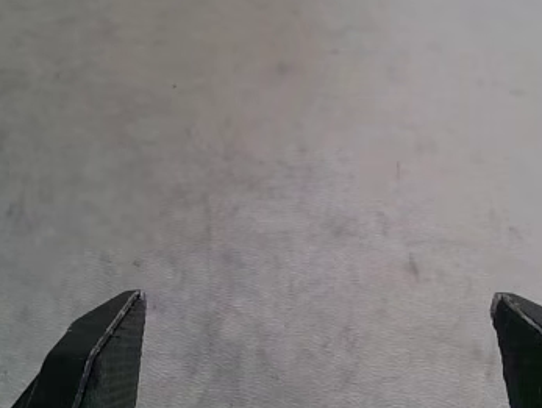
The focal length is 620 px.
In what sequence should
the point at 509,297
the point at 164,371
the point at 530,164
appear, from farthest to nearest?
the point at 530,164
the point at 164,371
the point at 509,297

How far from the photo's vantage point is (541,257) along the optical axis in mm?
180

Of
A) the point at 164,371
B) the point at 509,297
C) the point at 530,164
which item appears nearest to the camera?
the point at 509,297

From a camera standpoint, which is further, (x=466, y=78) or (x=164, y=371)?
(x=466, y=78)

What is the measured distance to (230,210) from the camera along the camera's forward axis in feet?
0.59

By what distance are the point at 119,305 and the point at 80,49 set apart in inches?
5.60

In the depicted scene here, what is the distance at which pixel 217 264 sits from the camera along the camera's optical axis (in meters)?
0.17

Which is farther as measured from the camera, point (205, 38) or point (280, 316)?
point (205, 38)

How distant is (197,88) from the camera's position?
0.690 ft

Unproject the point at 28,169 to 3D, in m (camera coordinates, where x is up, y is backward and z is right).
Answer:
(0.010, -0.181, -0.072)

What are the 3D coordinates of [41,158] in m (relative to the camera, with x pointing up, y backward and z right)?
(0.014, -0.184, -0.069)

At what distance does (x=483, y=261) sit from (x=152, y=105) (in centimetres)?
11.3

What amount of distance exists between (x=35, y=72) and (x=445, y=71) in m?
0.14

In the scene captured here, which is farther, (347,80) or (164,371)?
(347,80)

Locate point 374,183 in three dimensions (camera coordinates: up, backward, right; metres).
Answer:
(0.006, -0.192, 0.032)

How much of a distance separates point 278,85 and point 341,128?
0.091ft

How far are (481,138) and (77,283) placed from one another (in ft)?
0.45

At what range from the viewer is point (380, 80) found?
8.70 inches

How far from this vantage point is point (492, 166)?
200 millimetres

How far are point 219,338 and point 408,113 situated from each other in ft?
0.34

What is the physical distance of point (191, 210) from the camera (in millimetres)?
179

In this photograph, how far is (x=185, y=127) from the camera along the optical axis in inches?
7.81

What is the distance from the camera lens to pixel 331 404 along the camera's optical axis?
0.15 m
